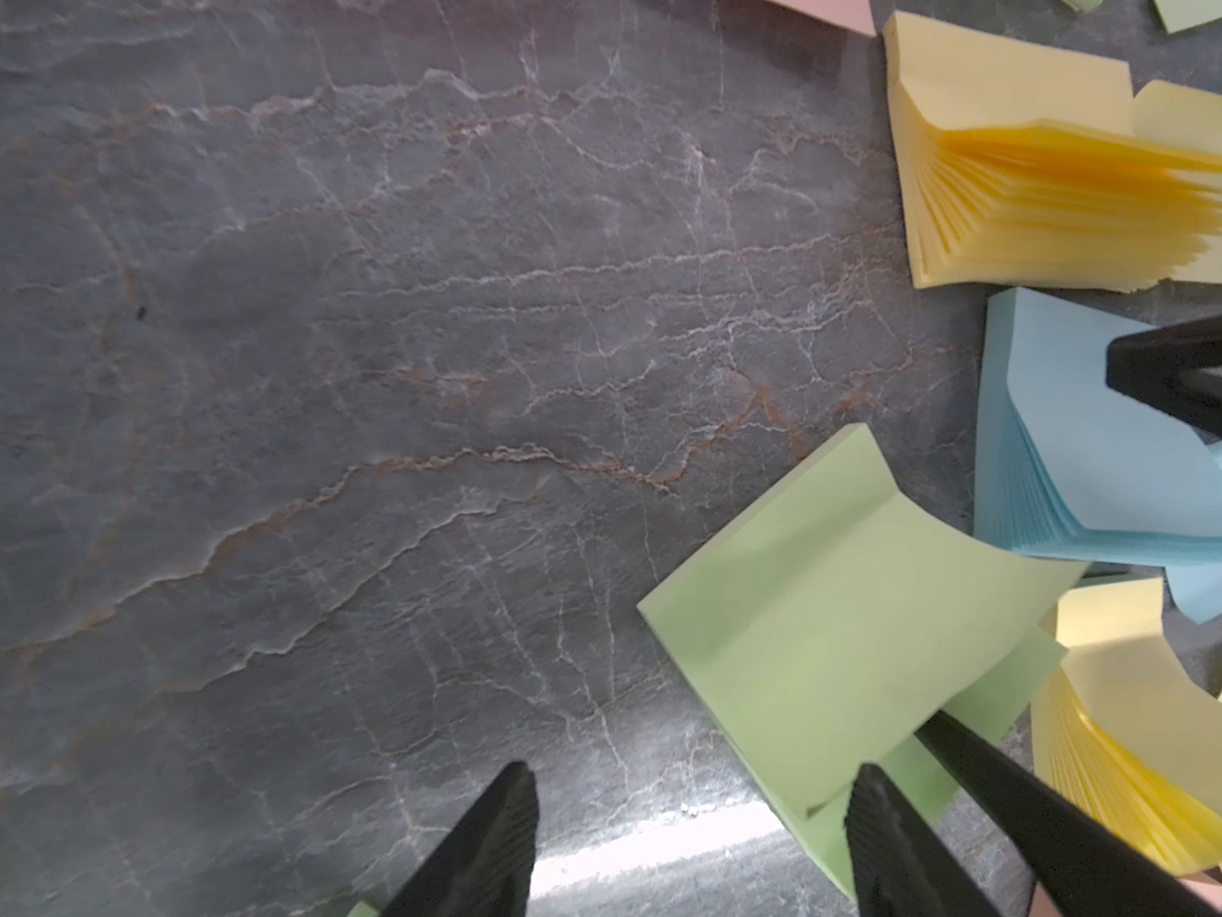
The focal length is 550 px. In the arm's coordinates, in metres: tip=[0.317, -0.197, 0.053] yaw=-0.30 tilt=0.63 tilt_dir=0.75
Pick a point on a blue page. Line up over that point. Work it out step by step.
Blue page: pixel (1218, 586)
Where the gripper would land: (625, 716)
Gap right in the image ≈ 0.224 m
Gap up in the image ≈ 0.023 m
Image right, in the arm's axes = (cos(yaw), sin(yaw)) = (cos(-0.30), sin(-0.30)) = (0.955, -0.296)
Image up, in the arm's axes = (-sin(yaw), cos(yaw)) = (0.296, 0.955)
Move = gap right × image right + gap up × image up = 0.224 × (0.955, -0.296) + 0.023 × (0.296, 0.955) = (0.221, -0.044) m
Goal = tip + move = (0.317, -0.197) + (0.221, -0.044) = (0.538, -0.241) m
Distance to move = √(0.221² + (-0.044)²) = 0.225 m
Already lined up (within 0.02 m)? 0.225 ≥ 0.02, so no
